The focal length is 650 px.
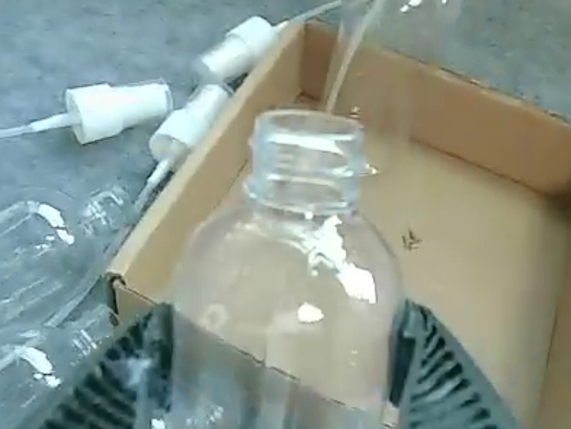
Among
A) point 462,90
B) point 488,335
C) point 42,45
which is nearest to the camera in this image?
point 488,335

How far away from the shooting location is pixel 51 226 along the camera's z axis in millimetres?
251

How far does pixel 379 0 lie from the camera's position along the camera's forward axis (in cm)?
23.0

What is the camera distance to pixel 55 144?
27.5 cm

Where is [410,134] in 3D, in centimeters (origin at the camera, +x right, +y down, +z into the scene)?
(5.8, -3.7, 30.3)

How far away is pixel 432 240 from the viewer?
27.2 cm

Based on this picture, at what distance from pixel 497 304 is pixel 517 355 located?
0.070ft

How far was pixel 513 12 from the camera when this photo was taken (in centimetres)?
38.3

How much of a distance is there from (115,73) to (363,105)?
4.70 inches

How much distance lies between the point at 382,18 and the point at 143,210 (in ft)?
0.387

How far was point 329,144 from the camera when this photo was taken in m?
0.100

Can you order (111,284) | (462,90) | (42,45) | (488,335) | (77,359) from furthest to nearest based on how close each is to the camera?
(42,45) → (462,90) → (488,335) → (77,359) → (111,284)

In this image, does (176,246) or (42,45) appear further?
(42,45)

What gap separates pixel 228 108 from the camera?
0.244 metres

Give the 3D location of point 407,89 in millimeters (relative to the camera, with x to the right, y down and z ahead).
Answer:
(48, -49, 256)

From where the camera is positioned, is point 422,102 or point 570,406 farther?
point 422,102

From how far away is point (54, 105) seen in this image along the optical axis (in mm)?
288

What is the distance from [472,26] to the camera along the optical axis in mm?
368

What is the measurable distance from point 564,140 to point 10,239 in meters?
0.225

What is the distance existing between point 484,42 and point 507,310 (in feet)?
0.561

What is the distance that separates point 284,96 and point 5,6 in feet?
0.487

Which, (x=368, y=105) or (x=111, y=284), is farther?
(x=368, y=105)

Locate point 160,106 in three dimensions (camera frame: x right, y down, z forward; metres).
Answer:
(-0.054, -0.046, 0.281)
